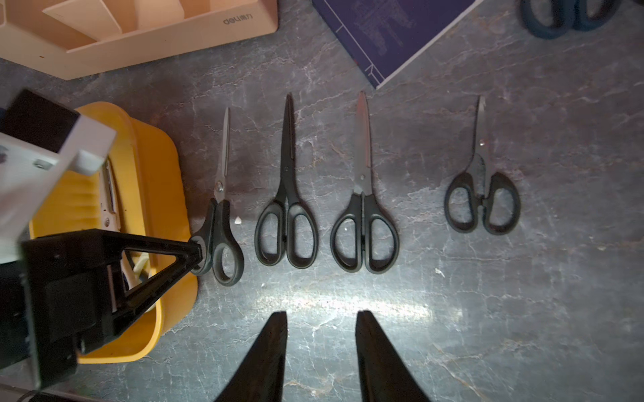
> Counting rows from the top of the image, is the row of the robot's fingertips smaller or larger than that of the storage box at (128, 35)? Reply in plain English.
The row number is larger for the robot's fingertips.
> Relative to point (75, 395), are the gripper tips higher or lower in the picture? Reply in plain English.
The gripper tips are higher in the picture.
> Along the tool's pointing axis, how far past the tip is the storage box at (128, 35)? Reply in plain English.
About 22.4 centimetres along the axis.
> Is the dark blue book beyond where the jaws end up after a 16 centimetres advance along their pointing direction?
yes
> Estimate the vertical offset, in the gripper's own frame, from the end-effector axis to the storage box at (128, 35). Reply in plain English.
I'd say 12.6 centimetres up.
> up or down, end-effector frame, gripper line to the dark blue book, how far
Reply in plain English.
It's 12.5 centimetres up.
